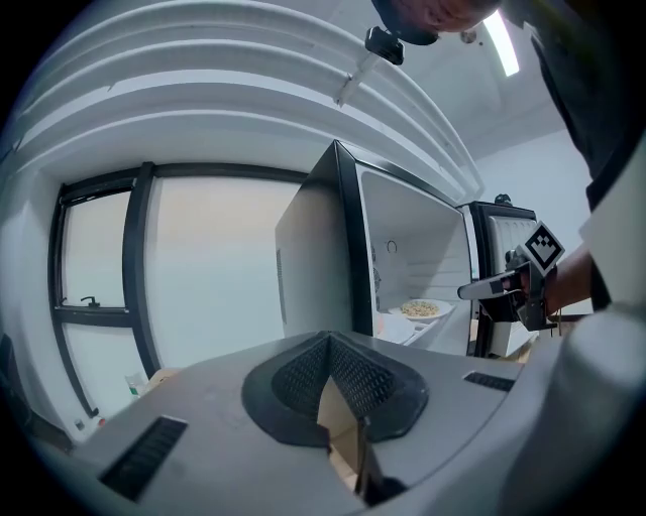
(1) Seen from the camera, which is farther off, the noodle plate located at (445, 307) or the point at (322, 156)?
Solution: noodle plate located at (445, 307)
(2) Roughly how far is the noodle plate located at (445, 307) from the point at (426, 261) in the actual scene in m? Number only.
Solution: 0.151
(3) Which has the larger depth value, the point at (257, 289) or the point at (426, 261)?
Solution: point at (257, 289)
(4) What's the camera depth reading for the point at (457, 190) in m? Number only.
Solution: 1.730
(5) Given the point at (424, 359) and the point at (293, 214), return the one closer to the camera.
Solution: point at (424, 359)
